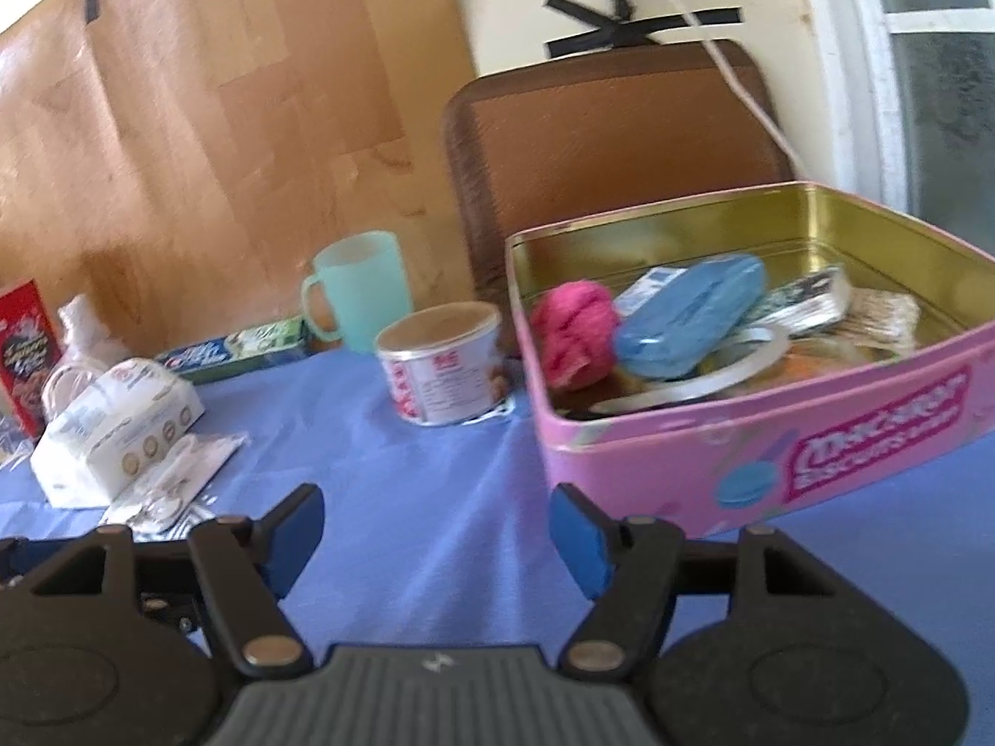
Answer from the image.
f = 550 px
**If the white tissue pack and the pink yarn ball traded places in a tray, with the pink yarn ball moving to where the white tissue pack is, which way in the image would the pink yarn ball move, right or left?**
Left.

**Wedging a spacer between the white tissue pack and the pink yarn ball, should it be placed just left or right of the white tissue pack in the image?**
Right.

**Relative to the pink biscuit tin seen at (715, 464), is steering to the right a move away from or toward it?**
Toward.

